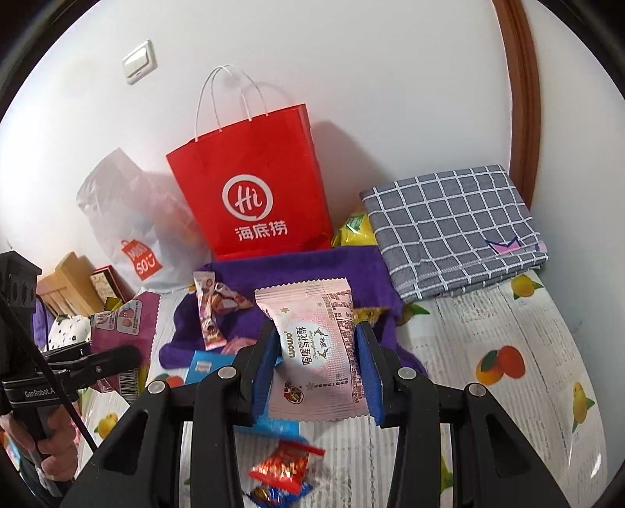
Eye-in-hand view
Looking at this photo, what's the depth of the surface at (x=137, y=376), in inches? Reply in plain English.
5.1in or so.
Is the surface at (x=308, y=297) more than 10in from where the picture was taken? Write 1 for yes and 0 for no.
0
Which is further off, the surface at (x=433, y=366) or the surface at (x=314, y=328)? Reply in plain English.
The surface at (x=433, y=366) is the farther one.
